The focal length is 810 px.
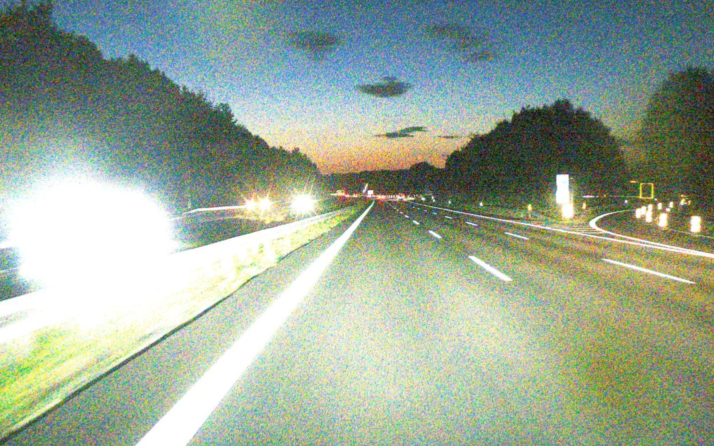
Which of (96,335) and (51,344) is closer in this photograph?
(51,344)

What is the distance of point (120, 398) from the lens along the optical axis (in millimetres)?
6266

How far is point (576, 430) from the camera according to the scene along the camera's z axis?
17.9 ft

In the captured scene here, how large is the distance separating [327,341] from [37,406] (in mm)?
3244

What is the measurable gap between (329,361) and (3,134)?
182ft

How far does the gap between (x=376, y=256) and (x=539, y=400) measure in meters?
15.0

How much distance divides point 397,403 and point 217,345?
2.84m

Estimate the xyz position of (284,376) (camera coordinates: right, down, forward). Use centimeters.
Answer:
(-62, 125, 697)

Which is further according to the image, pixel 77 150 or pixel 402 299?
pixel 77 150

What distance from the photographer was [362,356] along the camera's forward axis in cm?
791

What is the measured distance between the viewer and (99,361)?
8.15 metres

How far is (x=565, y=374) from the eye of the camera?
23.5ft

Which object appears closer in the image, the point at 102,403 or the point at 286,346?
the point at 102,403

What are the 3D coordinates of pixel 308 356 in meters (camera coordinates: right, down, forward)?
(-0.47, 1.24, 7.94)

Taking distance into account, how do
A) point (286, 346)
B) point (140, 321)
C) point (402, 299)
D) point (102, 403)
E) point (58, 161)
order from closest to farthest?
point (102, 403)
point (286, 346)
point (140, 321)
point (402, 299)
point (58, 161)

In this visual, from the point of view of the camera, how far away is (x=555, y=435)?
5339 mm

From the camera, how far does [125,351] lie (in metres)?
8.56

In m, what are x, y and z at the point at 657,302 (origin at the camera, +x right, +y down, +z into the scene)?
(4.66, 1.17, 12.34)

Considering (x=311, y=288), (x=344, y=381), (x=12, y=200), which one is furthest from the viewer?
(x=12, y=200)

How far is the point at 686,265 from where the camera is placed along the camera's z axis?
1968cm

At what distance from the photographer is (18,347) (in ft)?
23.7

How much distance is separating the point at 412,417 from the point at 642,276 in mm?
12206

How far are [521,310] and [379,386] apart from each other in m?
5.00
